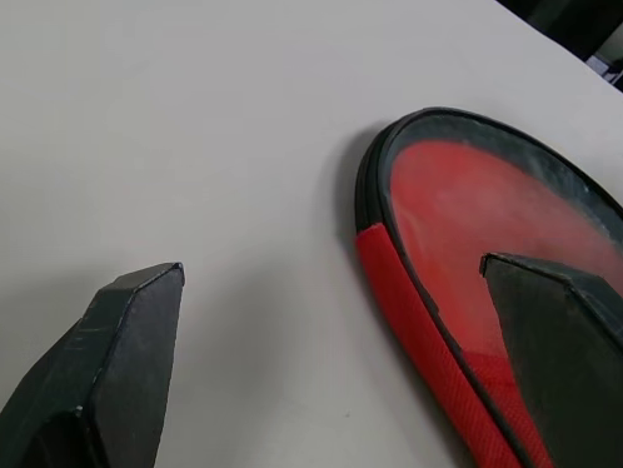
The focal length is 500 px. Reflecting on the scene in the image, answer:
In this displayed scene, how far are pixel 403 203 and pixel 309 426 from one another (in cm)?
10.6

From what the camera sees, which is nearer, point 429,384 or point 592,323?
point 592,323

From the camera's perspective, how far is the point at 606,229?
313mm

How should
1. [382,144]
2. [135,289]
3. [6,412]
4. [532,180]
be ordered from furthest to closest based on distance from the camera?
[532,180]
[382,144]
[135,289]
[6,412]

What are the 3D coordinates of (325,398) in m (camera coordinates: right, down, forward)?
(0.004, 0.047, 0.143)

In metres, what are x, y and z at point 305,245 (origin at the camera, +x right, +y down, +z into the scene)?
(-0.002, 0.004, 0.179)

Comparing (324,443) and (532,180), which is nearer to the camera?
(324,443)

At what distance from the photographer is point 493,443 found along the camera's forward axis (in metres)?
0.14

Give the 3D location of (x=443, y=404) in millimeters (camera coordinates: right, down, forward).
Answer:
(40, 52, 152)

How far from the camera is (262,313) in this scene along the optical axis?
151 mm

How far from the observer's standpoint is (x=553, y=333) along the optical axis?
82mm

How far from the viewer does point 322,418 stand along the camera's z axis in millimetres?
139

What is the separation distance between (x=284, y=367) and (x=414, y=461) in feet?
0.15

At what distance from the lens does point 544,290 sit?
0.279 feet

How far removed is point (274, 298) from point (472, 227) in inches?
4.58

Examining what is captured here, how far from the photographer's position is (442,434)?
0.502 feet

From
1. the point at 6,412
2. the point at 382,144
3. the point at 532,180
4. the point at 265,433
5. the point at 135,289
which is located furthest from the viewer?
the point at 532,180

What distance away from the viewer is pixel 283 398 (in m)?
0.14

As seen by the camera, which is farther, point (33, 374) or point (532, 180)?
point (532, 180)

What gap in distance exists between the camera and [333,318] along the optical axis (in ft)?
0.53

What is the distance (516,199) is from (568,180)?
0.06 meters

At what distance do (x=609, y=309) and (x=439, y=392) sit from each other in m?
0.09

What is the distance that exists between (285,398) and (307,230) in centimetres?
6.6
